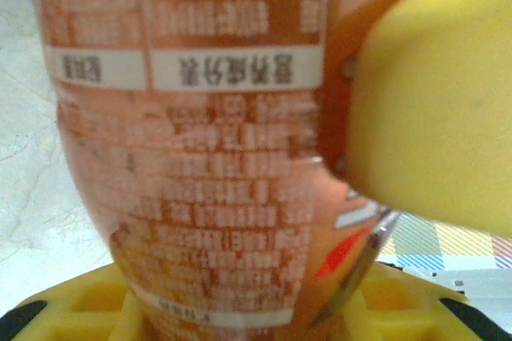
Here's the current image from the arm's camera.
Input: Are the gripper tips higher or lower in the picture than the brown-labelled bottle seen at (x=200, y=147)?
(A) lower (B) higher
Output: (A) lower
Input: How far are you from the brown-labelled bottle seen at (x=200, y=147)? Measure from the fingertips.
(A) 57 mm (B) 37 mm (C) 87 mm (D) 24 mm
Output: (A) 57 mm
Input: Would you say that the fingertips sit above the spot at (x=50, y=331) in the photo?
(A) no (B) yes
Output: (B) yes
